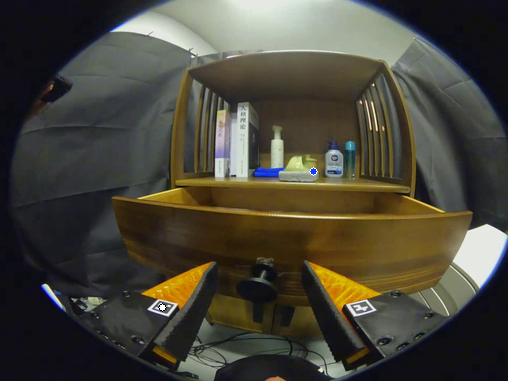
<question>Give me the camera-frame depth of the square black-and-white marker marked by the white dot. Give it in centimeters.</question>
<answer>about 6.0 cm</answer>
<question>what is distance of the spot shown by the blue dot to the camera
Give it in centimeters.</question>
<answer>about 33.7 cm</answer>
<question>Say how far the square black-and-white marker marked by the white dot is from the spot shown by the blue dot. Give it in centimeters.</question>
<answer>about 34.5 cm</answer>
